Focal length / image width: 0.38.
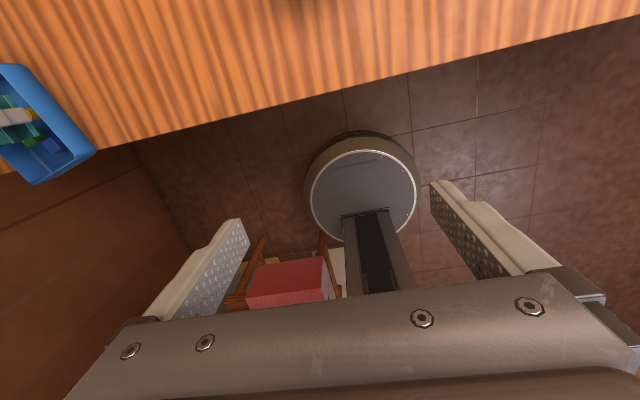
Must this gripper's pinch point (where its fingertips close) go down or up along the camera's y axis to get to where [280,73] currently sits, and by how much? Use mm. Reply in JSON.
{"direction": "up", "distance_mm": 203}

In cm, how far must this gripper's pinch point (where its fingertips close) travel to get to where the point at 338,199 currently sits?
101.2

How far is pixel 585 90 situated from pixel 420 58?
4.347 feet

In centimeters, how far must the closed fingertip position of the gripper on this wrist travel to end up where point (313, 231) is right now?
140.5

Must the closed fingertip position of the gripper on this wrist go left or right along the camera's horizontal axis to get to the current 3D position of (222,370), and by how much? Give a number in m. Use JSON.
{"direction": "left", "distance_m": 0.028}

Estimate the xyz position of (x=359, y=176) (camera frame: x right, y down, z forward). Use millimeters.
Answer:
(171, -102, 1108)

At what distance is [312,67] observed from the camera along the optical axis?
1.266 feet

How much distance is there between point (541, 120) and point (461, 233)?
153.1 cm

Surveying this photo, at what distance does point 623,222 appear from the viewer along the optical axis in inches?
55.64

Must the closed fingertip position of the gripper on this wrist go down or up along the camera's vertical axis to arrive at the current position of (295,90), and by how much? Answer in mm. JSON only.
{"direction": "up", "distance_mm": 181}

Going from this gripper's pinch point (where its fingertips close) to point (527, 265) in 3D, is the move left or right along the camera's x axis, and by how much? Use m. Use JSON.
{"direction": "right", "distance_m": 0.053}

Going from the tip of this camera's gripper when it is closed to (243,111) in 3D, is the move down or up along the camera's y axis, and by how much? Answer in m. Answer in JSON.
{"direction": "up", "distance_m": 0.154}

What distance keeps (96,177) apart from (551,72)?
206.7 cm

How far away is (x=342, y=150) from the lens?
1.081 m

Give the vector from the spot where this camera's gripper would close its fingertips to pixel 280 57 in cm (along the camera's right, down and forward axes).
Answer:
(-6.6, -22.2, 23.0)

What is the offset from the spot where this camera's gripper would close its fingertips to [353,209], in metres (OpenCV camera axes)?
(0.147, 0.035, 1.027)

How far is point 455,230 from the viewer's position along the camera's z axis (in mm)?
113

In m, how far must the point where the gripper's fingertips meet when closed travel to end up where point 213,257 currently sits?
0.068

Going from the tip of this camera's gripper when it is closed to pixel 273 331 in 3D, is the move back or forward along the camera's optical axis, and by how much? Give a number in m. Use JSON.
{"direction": "back", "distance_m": 0.092}

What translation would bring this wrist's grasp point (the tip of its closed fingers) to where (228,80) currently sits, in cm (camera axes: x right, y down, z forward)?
(-15.0, -19.6, 24.7)
